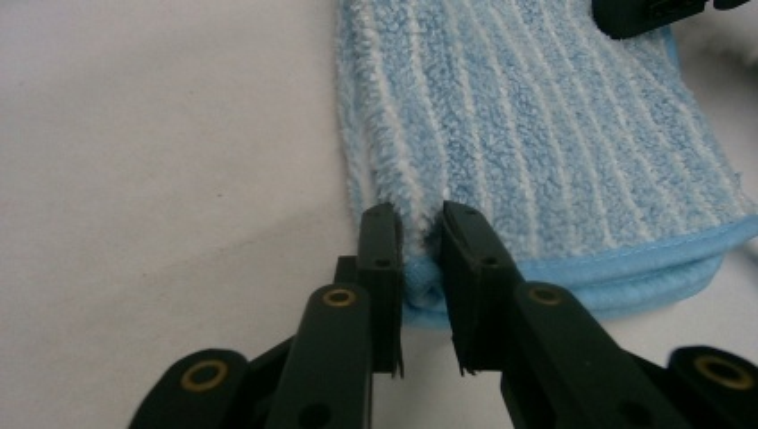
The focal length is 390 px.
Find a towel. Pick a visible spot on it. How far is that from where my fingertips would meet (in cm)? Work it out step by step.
Where the fingertips would meet: at (412, 240), depth: about 11.4 cm
Towel: at (537, 134), depth: about 13.2 cm
Ahead = object depth - fingertip depth = 13.2 - 11.4 = 1.8 cm
Right of the fingertips: about 4.4 cm
Down from the fingertips: about -3.5 cm
Total distance = sqrt(ahead^2 + right^2 + down^2) = sqrt(1.8^2 + 4.4^2 + (-3.5)^2) = 5.9 cm
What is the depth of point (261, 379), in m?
0.061
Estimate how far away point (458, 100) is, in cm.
12.0
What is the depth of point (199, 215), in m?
0.107
